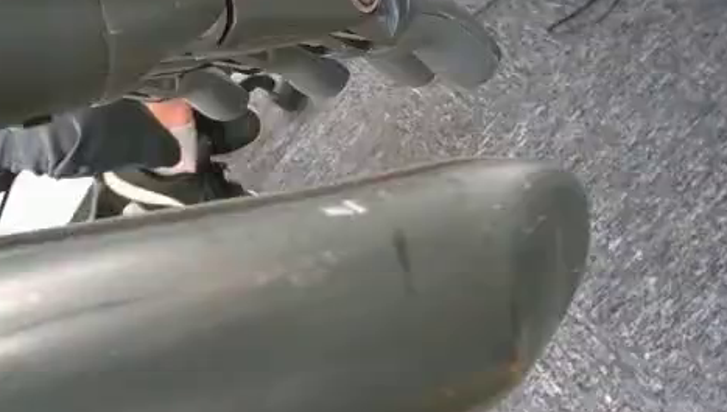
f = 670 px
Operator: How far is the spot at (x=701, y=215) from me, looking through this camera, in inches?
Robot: 26.5 in
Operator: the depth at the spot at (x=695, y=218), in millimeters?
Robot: 676 mm
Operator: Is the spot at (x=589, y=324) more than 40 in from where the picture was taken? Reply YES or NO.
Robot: NO
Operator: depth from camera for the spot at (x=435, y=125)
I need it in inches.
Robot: 38.9 in
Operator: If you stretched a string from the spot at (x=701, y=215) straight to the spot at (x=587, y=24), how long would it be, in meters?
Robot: 0.334 m
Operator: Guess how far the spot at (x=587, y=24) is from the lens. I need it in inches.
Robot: 35.3 in
